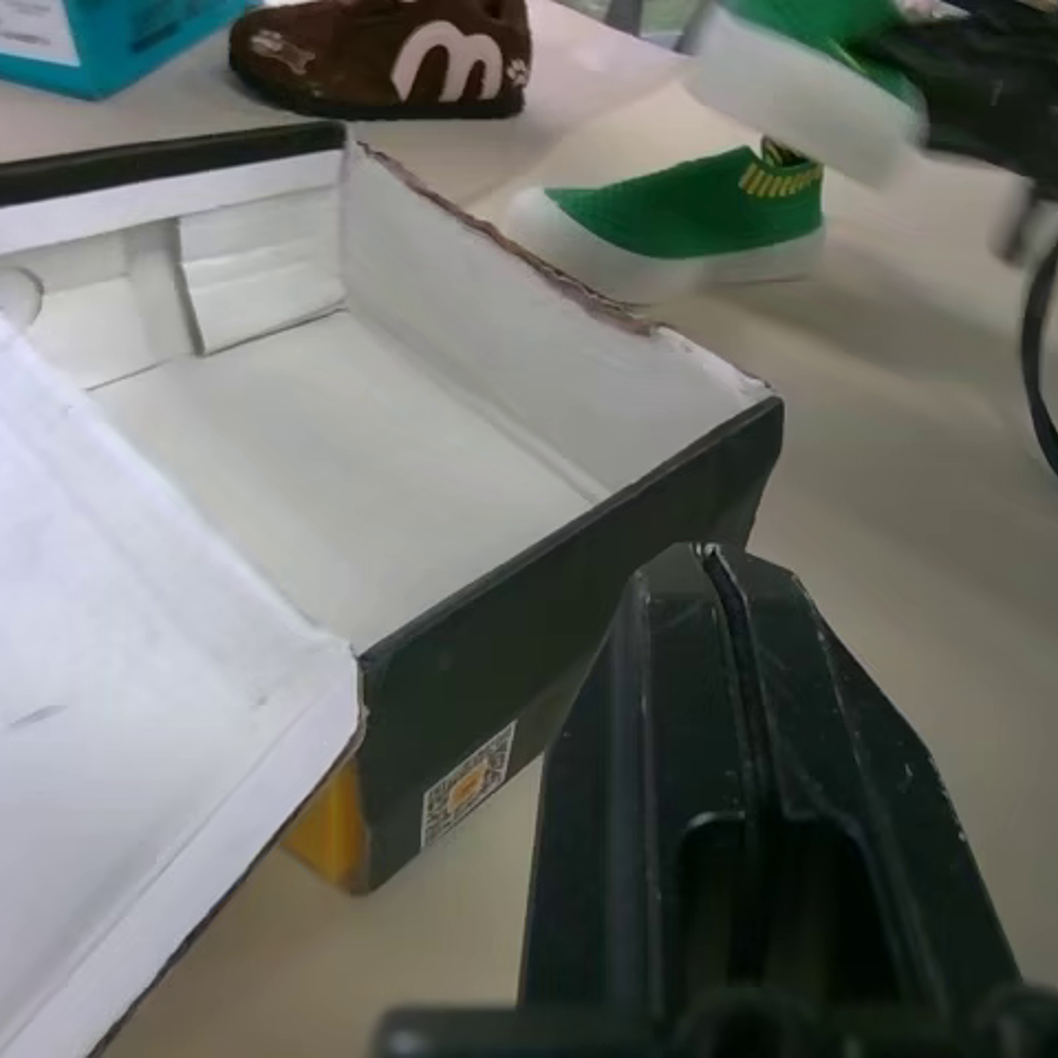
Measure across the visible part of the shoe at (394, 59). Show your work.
Physical span ≈ 14.4 cm
Edge pixels: (230, 59), (530, 59)
Span in pixels = 530 − 230 = 300 px
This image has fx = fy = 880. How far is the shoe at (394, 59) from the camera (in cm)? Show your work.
Distance = focal length × physical span / span in pixels = 880 × 14.4 / 300 = 42.2 cm
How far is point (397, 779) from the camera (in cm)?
14.6
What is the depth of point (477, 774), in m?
0.170
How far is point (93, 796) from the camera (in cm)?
12.0
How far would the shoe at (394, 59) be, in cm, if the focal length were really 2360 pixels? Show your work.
Distance = focal length × physical span / span in pixels = 2360 × 14.4 / 300 = 113.3 cm
